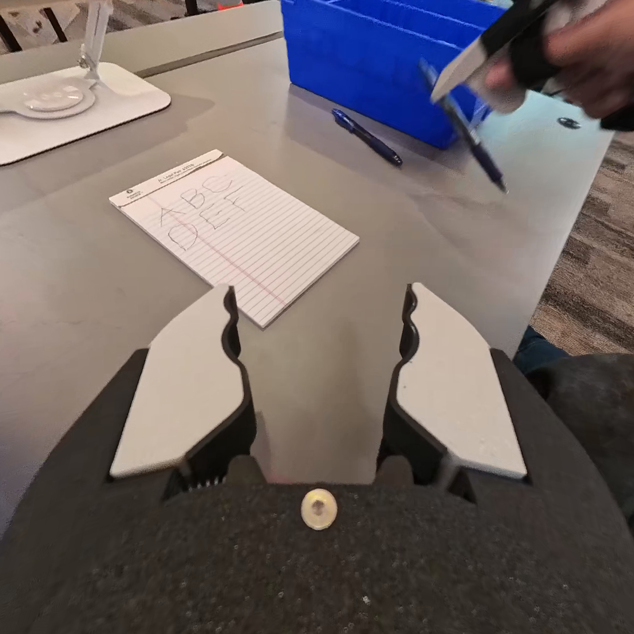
[INFO] distance camera to point [63, 303]: 22.4 cm
[INFO] range to point [171, 152]: 32.8 cm
[INFO] farther from camera (point [610, 409] vs point [507, 163]): point [507, 163]
